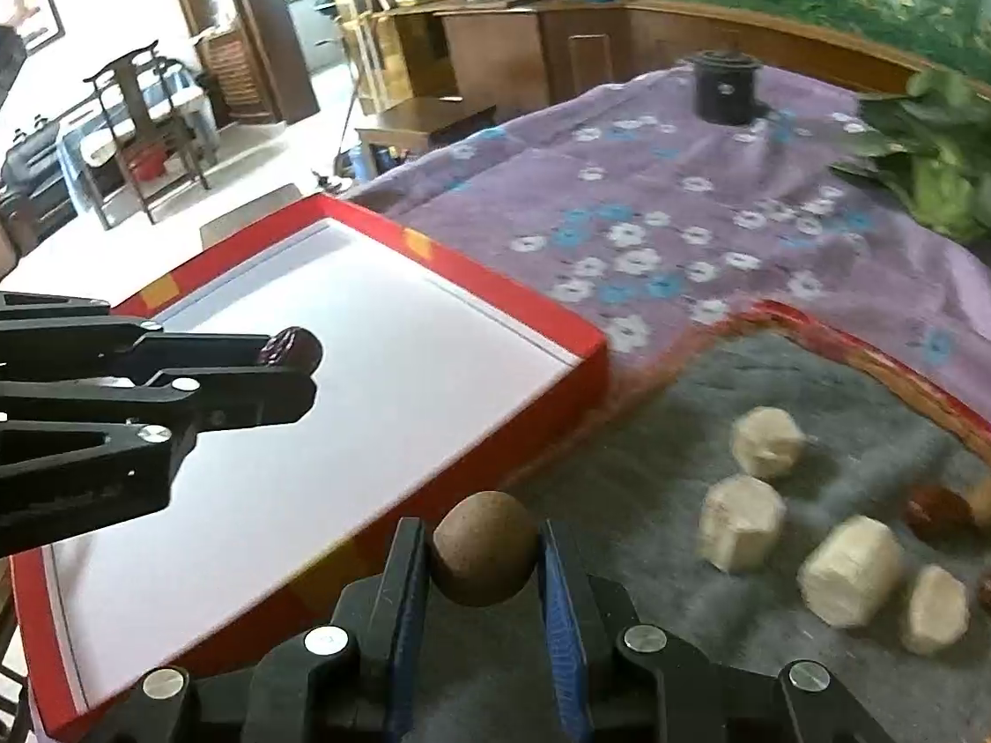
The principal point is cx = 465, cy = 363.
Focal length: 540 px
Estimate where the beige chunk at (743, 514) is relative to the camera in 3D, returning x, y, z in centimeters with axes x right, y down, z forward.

(8.6, 3.6, 15.6)

